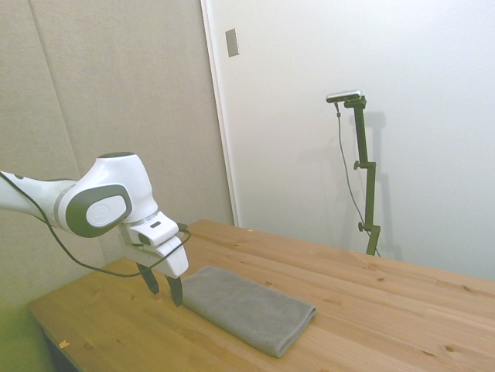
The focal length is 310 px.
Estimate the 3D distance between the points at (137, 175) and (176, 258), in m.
0.177
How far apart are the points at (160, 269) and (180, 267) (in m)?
0.054
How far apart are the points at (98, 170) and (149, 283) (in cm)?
30.6
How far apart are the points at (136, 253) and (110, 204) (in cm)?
18.4
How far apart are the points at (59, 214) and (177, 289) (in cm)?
28.0
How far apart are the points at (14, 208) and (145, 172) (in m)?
0.225
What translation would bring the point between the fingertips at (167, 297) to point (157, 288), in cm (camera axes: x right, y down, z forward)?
-3.1, -1.1, 2.5
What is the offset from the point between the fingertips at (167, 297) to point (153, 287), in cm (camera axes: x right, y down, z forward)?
-3.7, -1.8, 1.6
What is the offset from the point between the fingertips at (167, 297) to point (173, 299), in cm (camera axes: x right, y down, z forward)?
2.5, -1.1, -4.3
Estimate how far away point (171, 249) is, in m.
0.593
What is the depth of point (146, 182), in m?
0.603
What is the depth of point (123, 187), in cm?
55.6
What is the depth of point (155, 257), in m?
0.624
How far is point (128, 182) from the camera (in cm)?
57.2
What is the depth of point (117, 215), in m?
0.542
